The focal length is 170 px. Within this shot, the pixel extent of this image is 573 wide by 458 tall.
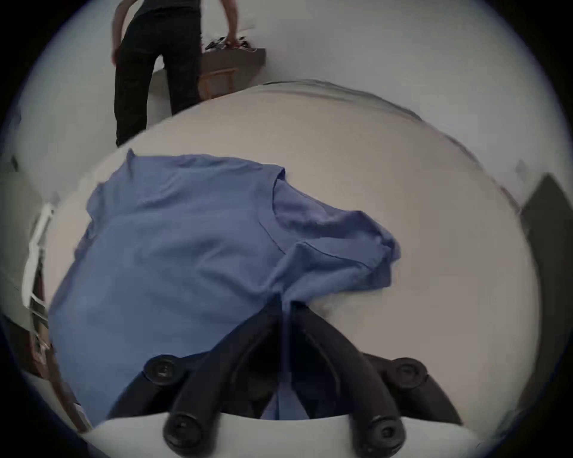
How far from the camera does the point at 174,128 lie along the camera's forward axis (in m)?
0.347

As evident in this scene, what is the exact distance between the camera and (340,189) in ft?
0.671

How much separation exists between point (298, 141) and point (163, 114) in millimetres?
1680

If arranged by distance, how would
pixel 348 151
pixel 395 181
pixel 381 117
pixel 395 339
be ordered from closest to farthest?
pixel 395 339, pixel 395 181, pixel 348 151, pixel 381 117

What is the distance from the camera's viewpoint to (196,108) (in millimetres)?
452

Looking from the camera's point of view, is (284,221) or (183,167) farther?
(183,167)

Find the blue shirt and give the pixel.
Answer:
(173, 247)

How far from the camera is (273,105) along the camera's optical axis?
1.389 feet

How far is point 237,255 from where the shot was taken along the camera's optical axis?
0.478 feet

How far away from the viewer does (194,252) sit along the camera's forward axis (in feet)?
0.487

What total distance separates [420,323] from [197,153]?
389mm

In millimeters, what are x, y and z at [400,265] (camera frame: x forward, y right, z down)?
(147, 117, 37)

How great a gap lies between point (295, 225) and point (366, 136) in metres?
0.312

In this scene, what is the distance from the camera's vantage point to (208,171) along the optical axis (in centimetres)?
20.0

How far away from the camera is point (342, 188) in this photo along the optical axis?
20.5cm

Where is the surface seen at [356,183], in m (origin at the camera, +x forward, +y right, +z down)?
(0.214, 0.095, -0.063)

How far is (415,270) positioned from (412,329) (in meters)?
0.063

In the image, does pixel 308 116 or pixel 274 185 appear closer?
pixel 274 185
